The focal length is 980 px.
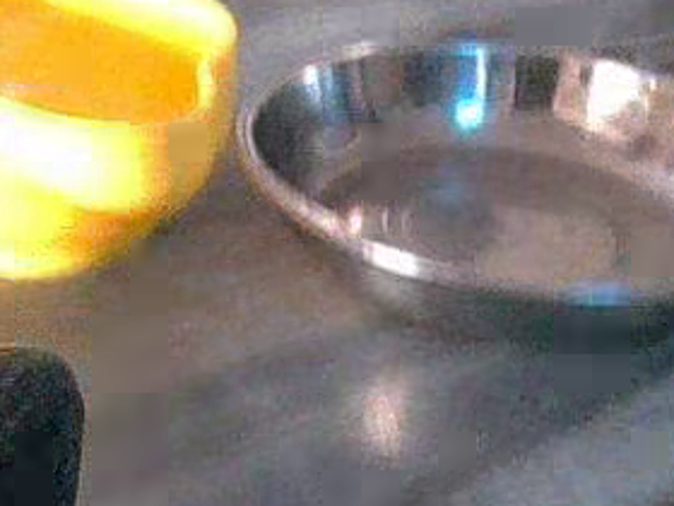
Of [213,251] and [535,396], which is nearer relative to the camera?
[535,396]

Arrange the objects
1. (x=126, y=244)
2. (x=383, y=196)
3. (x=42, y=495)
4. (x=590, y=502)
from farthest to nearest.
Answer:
(x=383, y=196) > (x=126, y=244) > (x=590, y=502) > (x=42, y=495)

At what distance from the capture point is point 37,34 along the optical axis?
29.6cm

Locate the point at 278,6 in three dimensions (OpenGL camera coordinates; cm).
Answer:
(-2.8, 11.7, -48.3)

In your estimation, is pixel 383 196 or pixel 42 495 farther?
pixel 383 196

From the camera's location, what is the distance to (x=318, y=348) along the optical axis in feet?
0.776

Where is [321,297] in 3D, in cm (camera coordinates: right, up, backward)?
(-0.4, -1.2, -25.4)

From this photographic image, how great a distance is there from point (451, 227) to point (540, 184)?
0.139 ft

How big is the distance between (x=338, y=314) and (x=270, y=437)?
0.049m

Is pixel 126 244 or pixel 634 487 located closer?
pixel 634 487

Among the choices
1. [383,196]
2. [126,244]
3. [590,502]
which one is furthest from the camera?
[383,196]

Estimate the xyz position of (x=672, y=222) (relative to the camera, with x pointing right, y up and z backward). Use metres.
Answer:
(0.101, 0.009, -0.297)

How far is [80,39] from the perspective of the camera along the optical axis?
298 millimetres

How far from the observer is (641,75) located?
0.329 metres

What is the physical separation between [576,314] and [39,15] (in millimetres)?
182

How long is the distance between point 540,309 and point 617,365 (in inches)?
1.18

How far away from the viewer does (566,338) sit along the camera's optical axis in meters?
0.235

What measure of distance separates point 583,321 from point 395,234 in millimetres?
67

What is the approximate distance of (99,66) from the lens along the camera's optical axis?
0.975 feet

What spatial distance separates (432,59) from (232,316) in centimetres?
12.9

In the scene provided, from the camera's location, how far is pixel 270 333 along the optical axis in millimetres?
240

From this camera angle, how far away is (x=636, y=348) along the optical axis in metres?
0.244

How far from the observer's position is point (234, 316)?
246 mm
